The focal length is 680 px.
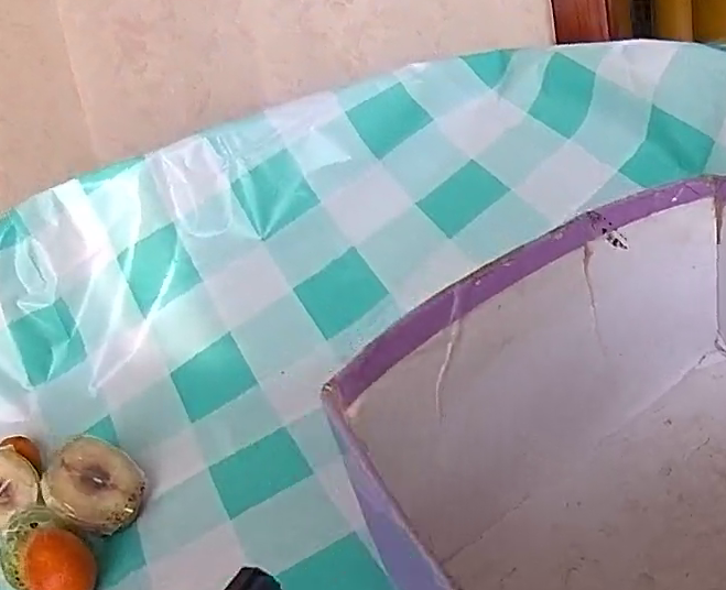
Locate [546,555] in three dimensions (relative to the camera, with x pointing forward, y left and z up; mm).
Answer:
(277, -78, -115)

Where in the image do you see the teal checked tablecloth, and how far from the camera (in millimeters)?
(305,277), 518 millimeters

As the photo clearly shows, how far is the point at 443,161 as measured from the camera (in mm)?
530

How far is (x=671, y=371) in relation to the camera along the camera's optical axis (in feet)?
1.146

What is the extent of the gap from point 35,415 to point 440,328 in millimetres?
383

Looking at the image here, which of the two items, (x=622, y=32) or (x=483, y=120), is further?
(x=622, y=32)

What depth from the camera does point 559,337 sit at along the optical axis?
0.308m

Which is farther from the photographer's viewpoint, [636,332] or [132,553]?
[132,553]

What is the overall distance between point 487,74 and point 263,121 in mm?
191

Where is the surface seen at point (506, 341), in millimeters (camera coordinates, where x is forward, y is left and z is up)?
(291, -62, -20)

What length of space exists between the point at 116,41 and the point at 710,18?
1085 millimetres

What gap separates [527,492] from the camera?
1.014 feet

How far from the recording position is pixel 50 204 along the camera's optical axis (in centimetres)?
50.5

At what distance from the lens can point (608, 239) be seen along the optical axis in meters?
0.312

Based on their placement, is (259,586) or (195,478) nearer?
(259,586)

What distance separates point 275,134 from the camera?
21.59 inches

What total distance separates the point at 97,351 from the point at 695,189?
44.3cm

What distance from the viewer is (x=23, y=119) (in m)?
0.955
